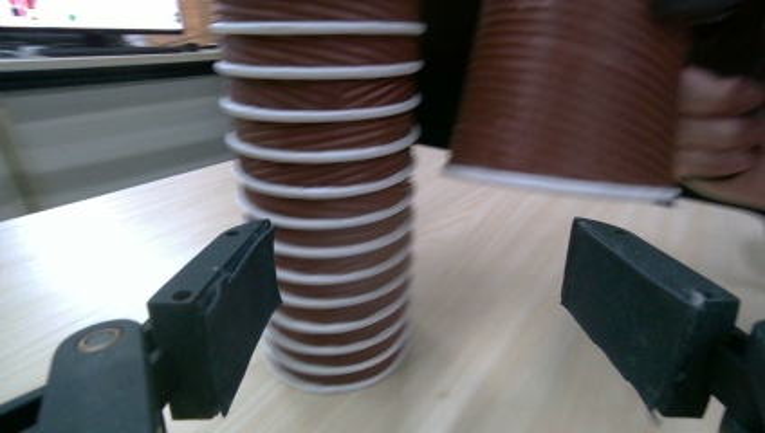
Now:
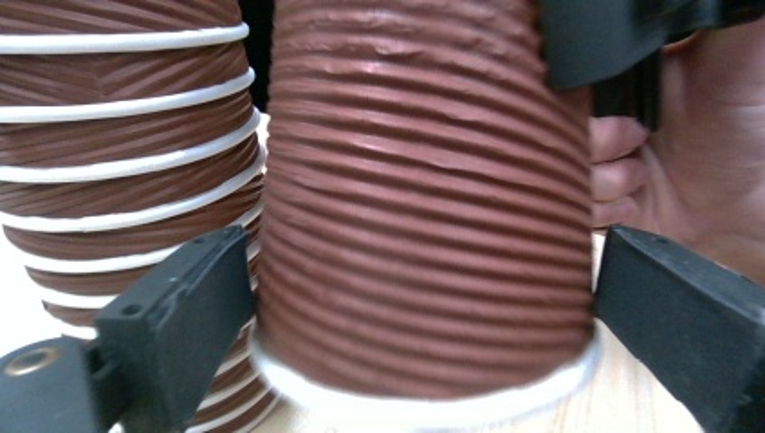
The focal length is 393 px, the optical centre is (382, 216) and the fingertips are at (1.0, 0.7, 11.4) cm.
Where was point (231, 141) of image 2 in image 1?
[400, 146]
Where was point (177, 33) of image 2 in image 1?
[389, 66]
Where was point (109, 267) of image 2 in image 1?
[317, 227]
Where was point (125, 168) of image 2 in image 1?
[340, 156]
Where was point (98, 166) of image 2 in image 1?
[325, 153]
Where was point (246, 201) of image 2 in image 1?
[402, 191]
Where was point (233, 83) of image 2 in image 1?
[408, 103]
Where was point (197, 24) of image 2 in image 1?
[400, 59]
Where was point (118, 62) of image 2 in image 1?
[353, 85]
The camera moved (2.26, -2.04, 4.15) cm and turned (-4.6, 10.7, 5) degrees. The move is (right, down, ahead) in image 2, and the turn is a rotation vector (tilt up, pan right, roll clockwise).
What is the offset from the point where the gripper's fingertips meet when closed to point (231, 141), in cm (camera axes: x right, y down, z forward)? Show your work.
Match in image 1: (400, 146)
Lens distortion: small
With the camera's turn undone = (400, 146) rotated by (4.6, -10.7, -5) degrees = (318, 114)
Shift in x = 318 − 231 = 87 px
Pixels from centre = 318 − 382 = -64 px
Depth = (focal length × move right − pixels from centre × move ahead) / shift = (393 × 2.26 − (-64) × 4.15) / 87 = (888.18 − (-265.6)) / 87 = 1153.78 / 87 = 13.3 cm
Right of the camera = (x − centre x) × depth / focal length = (231 − 382) × 13.3 / 393 = -5.1 cm
Down from the camera = (y − centre y) × depth / focal length = (141 − 216) × 13.3 / 393 = -2.5 cm
From the fingertips = (right, down, depth) − fingertips = (-5.1, -2.5, 13.3) − (1.0, 0.7, 11.4) = (-6.1, -3.2, 1.9) cm
Is that point where the fingertips would close? no
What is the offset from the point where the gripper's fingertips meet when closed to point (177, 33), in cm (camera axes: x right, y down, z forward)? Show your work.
Match in image 1: (389, 66)
Lens distortion: small
With the camera's turn undone = (389, 66) rotated by (4.6, -10.7, -5) degrees = (299, 29)
Shift in x = 299 − 177 = 122 px
Pixels from centre = 299 − 382 = -83 px
Depth = (focal length × move right − pixels from centre × move ahead) / shift = (393 × 2.26 − (-83) × 4.15) / 122 = (888.18 − (-344.45)) / 122 = 1232.63 / 122 = 10.1 cm
Right of the camera = (x − centre x) × depth / focal length = (177 − 382) × 10.1 / 393 = -5.3 cm
Down from the camera = (y − centre y) × depth / focal length = (33 − 216) × 10.1 / 393 = -4.7 cm
From the fingertips = (right, down, depth) − fingertips = (-5.3, -4.7, 10.1) − (1.0, 0.7, 11.4) = (-6.3, -5.4, -1.3) cm
Is that point where the fingertips would close? no
